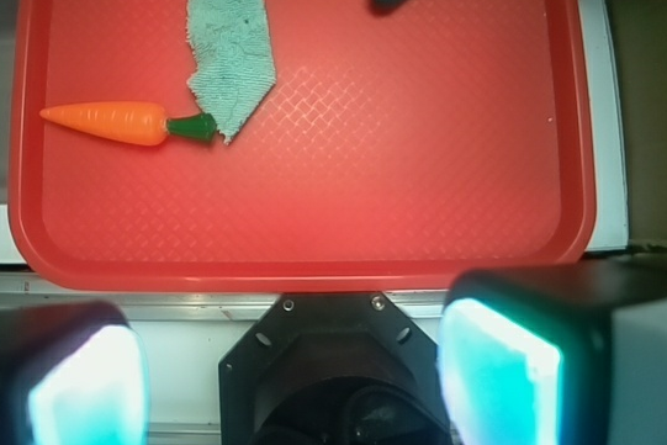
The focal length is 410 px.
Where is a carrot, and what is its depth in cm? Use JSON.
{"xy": [107, 121], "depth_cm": 26.3}
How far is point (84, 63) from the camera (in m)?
0.279
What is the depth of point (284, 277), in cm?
26.0
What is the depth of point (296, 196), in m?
0.276
